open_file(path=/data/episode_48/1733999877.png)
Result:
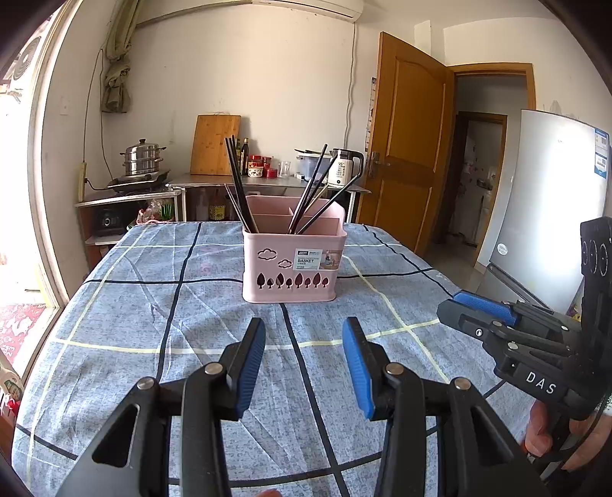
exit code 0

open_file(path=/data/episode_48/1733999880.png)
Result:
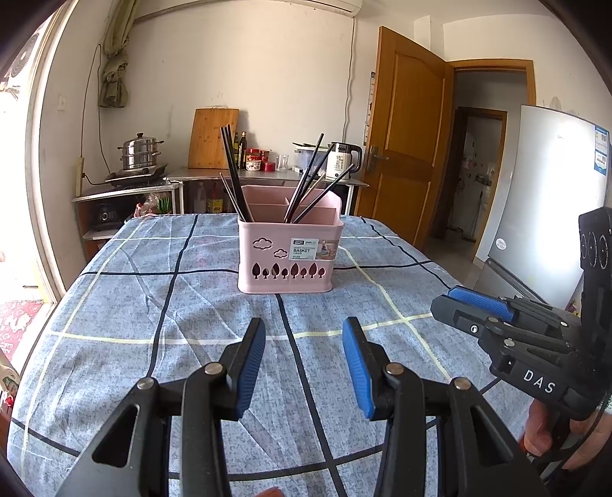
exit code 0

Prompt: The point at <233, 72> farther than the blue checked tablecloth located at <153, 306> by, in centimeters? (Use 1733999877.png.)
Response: Around 90 cm, I think.

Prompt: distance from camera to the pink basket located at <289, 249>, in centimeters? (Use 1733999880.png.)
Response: Approximately 32 cm.

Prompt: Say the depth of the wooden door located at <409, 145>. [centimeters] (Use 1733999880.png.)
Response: The wooden door located at <409, 145> sits about 142 cm away.

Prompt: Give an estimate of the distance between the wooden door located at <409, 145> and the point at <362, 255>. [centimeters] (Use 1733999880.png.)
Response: Best guess: 141 cm.

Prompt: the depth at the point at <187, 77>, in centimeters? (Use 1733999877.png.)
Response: 110 cm, roughly.

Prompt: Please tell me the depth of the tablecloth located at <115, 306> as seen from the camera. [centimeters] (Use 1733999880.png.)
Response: I'd say 25 cm.

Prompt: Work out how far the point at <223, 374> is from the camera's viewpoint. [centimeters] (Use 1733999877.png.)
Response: Roughly 7 cm from the viewpoint.

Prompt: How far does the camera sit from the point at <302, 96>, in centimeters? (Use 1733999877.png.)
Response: About 140 cm.

